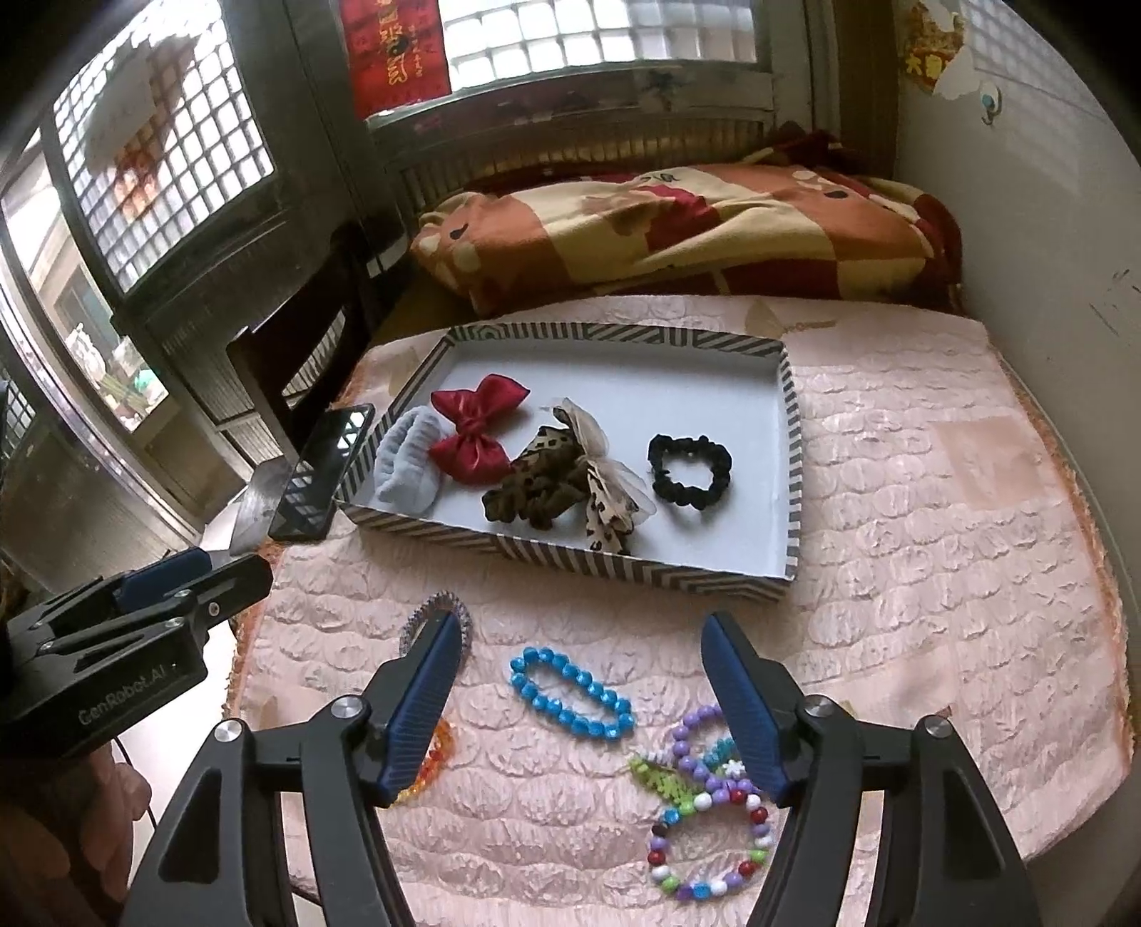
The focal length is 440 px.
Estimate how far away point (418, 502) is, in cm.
31.0
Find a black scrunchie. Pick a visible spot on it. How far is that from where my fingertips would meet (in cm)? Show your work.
Where the fingertips would meet: pixel (579, 624), depth ≈ 12.9 cm
Black scrunchie: pixel (714, 455), depth ≈ 29.5 cm
Forward = object depth - fingertip depth = 29.5 - 12.9 = 16.6 cm
Right of the fingertips ≈ 9.6 cm
Down from the fingertips ≈ -7.0 cm
Straight-line distance = √(forward² + right² + down²) = √(16.6² + 9.6² + (-7.0)²) = 20.4 cm
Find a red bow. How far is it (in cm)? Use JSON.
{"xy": [473, 458], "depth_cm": 32.8}
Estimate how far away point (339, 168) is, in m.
0.495
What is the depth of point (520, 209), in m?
0.411
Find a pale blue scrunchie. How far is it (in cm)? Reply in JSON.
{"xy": [406, 478], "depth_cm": 29.7}
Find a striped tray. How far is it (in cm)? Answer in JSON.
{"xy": [635, 378], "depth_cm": 37.0}
